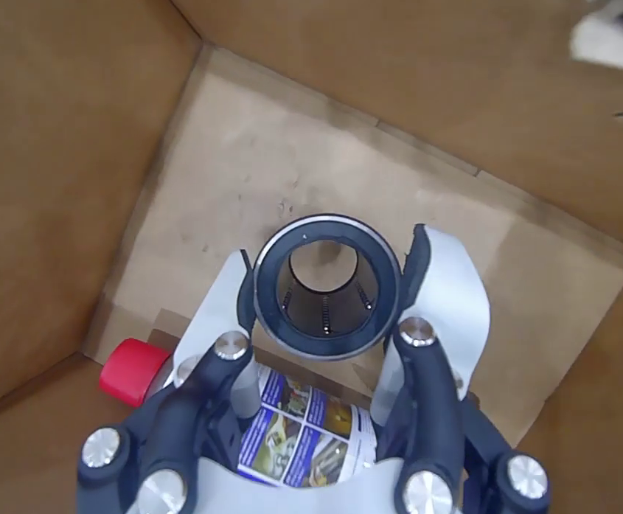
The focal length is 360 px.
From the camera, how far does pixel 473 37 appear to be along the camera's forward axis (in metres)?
0.089

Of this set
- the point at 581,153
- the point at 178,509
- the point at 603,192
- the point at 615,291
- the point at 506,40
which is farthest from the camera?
the point at 615,291

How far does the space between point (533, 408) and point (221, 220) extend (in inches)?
9.11

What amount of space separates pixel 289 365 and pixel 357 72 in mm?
172

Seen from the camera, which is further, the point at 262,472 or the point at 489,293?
the point at 489,293

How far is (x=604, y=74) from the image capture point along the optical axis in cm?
7.7

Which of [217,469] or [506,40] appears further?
[506,40]

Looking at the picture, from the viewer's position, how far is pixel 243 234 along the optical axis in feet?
0.708

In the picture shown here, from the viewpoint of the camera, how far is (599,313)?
0.673 feet

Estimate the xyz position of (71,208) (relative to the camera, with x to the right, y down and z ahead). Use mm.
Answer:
(-115, -23, 163)

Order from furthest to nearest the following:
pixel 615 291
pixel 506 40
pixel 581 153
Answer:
1. pixel 615 291
2. pixel 581 153
3. pixel 506 40

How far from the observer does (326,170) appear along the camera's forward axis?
0.207m

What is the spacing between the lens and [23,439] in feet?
0.528

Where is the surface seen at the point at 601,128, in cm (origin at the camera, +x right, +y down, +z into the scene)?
(8.6, -3.8, 9.9)

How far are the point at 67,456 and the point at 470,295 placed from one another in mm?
198

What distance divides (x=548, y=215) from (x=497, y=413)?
128 millimetres

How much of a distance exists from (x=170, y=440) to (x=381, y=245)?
0.242 feet

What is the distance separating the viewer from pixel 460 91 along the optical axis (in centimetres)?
12.2

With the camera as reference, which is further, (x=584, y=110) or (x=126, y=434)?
(x=584, y=110)

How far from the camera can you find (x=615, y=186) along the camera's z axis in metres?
0.132

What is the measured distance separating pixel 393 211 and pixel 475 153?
5.4 cm

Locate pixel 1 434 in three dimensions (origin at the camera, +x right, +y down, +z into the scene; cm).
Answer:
(-14.9, 8.5, 15.7)

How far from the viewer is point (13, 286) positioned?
0.150 metres
